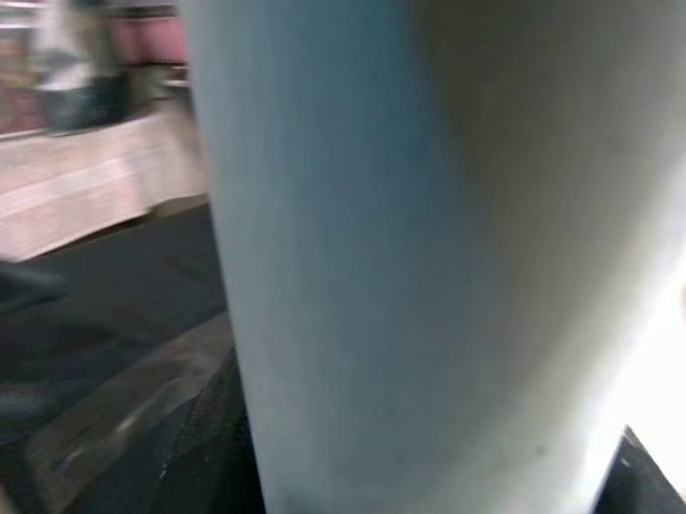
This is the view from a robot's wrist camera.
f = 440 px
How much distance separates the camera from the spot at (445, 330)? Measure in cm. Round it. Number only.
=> 6
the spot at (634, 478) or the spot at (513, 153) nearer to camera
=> spot at (513, 153)
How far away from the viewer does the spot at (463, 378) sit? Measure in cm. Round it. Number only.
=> 6
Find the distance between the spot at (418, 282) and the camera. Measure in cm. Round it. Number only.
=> 5
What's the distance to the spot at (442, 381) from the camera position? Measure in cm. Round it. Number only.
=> 6
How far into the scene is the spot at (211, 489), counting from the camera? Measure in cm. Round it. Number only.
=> 6
